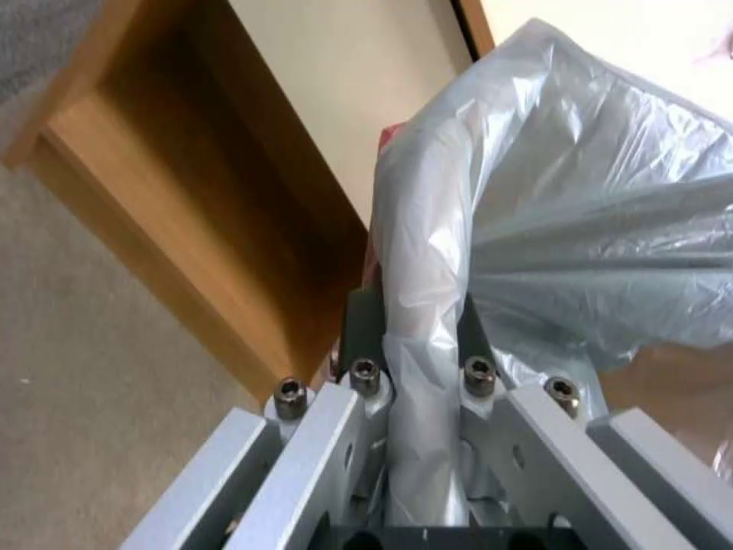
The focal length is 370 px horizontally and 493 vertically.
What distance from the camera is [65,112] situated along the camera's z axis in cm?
36.5

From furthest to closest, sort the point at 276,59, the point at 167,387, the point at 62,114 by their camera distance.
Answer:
the point at 167,387 > the point at 62,114 > the point at 276,59

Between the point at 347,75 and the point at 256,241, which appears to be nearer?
the point at 347,75

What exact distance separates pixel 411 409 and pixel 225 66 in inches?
24.13

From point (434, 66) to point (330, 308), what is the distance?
1.263 ft

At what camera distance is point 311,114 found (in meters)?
0.328

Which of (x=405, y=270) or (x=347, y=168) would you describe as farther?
(x=347, y=168)

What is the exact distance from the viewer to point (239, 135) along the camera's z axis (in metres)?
0.611

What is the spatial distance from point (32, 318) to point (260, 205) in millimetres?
317

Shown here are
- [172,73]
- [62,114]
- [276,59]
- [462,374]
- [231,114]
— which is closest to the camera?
[462,374]

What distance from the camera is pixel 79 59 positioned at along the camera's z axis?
316 millimetres

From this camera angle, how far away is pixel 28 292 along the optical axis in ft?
1.142

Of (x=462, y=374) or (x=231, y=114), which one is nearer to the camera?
(x=462, y=374)

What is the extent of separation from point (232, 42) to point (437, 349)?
59.4 cm

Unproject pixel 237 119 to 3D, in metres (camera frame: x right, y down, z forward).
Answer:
(-0.216, -0.195, 0.624)

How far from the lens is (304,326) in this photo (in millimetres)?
599

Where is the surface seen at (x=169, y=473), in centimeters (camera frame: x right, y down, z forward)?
(-21.8, 16.5, 41.1)

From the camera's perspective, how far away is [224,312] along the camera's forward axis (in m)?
0.464

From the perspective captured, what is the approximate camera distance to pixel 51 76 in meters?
0.439

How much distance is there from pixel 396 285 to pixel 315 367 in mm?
463

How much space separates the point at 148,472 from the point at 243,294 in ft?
0.620

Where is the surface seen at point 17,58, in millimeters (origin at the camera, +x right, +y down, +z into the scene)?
(-389, -181, 414)

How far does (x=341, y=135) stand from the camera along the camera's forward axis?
335 millimetres
